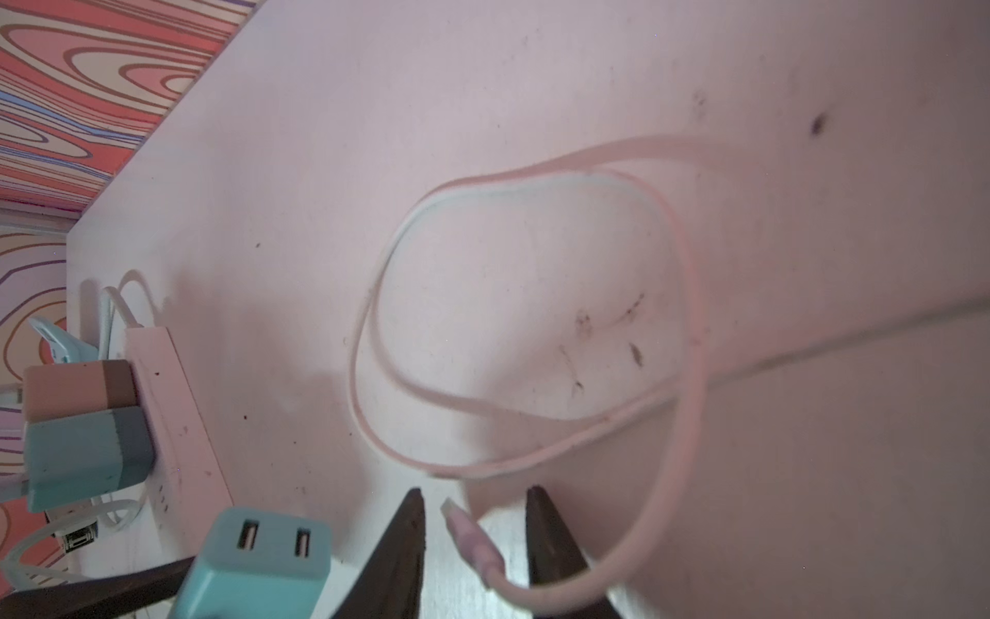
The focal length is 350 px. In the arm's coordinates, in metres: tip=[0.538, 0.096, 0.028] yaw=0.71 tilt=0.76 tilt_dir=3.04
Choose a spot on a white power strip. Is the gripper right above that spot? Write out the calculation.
White power strip: pixel (177, 429)
Where the gripper would land: (504, 488)
Offset right in the picture ≈ -0.240 m
Offset up in the picture ≈ -0.017 m (measured in the arm's xy plane; from this camera angle, the point appears above the landing spot)
Picture right, in the arm's axes = (cos(yaw), sin(yaw)) = (cos(0.71), sin(0.71)) = (0.758, 0.652)
Picture up, in the arm's axes = (-sin(yaw), cos(yaw)) = (-0.652, 0.758)
Move = offset right * picture right + offset up * picture up = -0.240 * (0.758, 0.652) + (-0.017) * (-0.652, 0.758) = (-0.171, -0.169) m
Target = tip + move = (0.538, 0.096) + (-0.171, -0.169) = (0.367, -0.073) m
Distance to move = sqrt((-0.171)^2 + (-0.169)^2) = 0.240 m
Lined up (within 0.02 m)? 0.240 >= 0.02, so no
